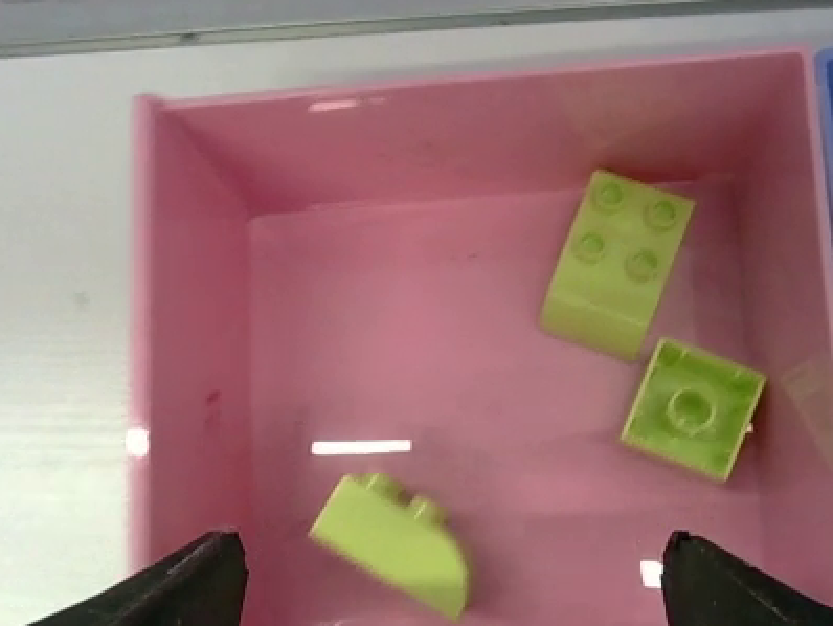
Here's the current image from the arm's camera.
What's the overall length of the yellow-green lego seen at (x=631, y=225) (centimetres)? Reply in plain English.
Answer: Looks like 5.0 centimeters.
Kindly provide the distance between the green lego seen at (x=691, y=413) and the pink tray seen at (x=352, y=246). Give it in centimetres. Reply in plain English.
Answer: It's about 12.1 centimeters.
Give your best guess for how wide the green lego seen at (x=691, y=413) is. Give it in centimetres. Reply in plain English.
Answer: About 3.2 centimeters.
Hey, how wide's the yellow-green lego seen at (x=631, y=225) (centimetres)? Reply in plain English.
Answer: 3.1 centimeters or so.
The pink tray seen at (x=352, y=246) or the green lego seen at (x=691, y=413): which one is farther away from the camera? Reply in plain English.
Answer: The pink tray is farther.
